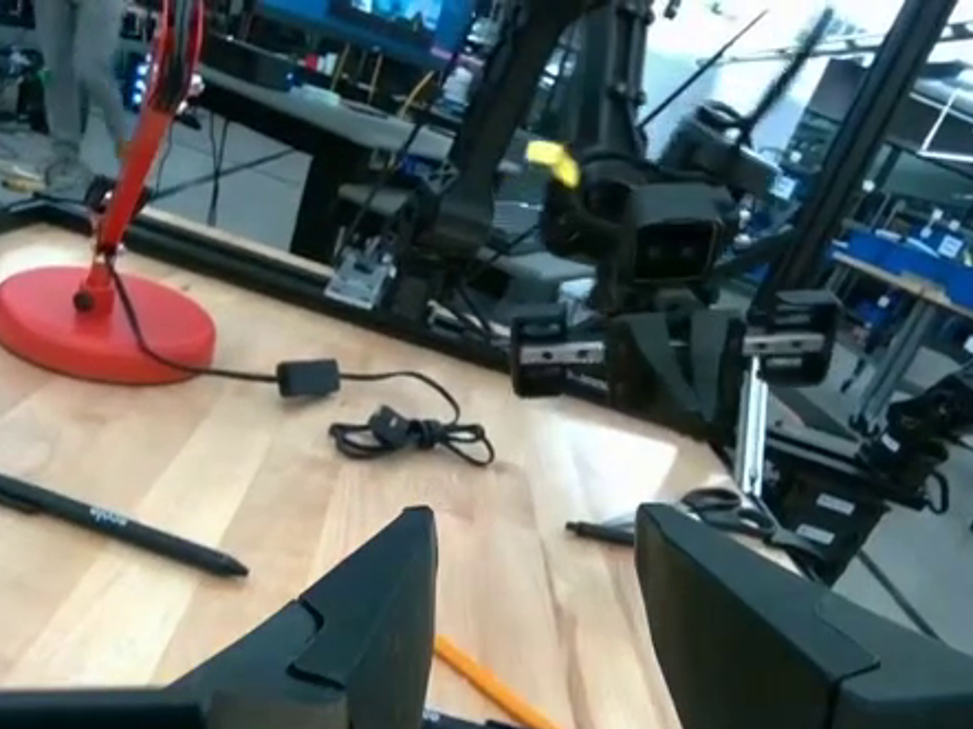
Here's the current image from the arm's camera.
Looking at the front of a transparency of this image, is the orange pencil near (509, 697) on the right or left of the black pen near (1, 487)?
Right.
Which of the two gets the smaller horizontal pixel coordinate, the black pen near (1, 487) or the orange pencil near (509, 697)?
The black pen.
